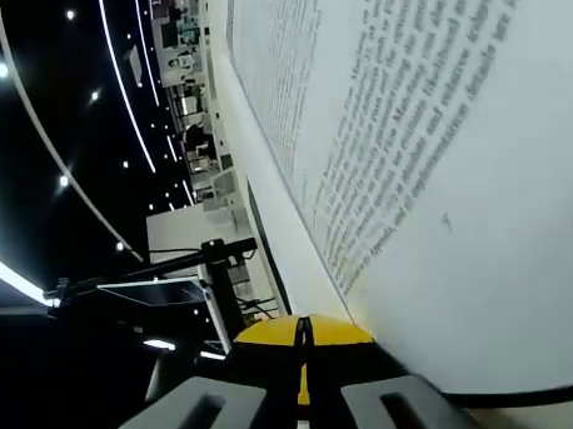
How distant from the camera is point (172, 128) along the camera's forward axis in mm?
5489

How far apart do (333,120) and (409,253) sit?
0.124 ft

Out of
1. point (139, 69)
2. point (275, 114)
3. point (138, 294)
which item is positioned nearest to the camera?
point (275, 114)

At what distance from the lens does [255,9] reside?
0.333 feet

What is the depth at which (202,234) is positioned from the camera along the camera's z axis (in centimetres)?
431.5

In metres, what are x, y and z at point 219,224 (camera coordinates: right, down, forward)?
(-1.115, 0.171, 4.309)

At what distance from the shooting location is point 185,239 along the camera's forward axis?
170.34 inches

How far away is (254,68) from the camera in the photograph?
13.6 cm

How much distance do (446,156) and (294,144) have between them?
0.250 feet

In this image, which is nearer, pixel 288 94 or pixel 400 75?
pixel 400 75

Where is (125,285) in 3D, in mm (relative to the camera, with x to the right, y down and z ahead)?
(-346, 156, 478)

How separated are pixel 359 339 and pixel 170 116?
644.5cm

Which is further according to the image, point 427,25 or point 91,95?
point 91,95

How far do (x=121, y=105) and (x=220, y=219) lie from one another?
307.8 centimetres

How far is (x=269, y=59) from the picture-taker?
0.103 meters

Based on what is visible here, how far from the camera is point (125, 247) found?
3.731 metres

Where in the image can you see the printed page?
[451, 123]

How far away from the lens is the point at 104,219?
3.090 meters
